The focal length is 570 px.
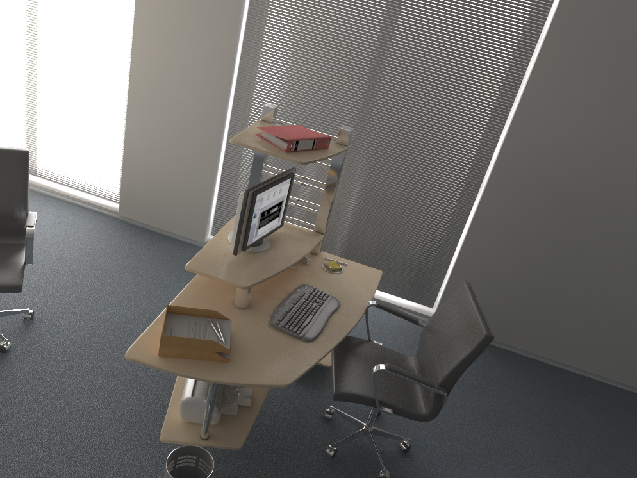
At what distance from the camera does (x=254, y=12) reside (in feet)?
13.2

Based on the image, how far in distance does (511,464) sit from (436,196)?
6.17ft

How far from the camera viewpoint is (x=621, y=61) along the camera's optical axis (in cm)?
354

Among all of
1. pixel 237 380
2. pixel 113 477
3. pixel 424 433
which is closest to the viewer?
pixel 237 380

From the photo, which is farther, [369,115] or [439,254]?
[439,254]

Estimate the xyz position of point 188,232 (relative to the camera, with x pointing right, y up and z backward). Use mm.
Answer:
(-1098, 52, -4806)

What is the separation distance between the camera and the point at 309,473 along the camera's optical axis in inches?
119

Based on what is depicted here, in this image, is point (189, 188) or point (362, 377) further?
point (189, 188)

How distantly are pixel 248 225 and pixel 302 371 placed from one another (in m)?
0.81

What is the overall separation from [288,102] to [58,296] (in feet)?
6.92

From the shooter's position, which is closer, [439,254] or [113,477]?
[113,477]

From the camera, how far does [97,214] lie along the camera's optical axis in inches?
192

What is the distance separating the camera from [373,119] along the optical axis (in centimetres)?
411

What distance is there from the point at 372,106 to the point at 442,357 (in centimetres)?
198

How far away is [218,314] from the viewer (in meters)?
2.69

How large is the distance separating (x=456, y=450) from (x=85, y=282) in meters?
2.72

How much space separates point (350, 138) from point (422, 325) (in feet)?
3.76

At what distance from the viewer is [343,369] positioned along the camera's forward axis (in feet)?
9.81

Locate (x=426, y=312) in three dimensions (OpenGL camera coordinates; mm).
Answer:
(877, -596, -4622)

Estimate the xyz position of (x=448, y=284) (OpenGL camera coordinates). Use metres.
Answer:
(1.02, -0.36, -4.43)

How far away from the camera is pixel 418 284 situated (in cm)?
457

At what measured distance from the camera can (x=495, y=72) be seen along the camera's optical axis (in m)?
3.80

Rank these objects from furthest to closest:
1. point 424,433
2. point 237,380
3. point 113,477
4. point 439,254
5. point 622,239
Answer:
point 439,254, point 622,239, point 424,433, point 113,477, point 237,380
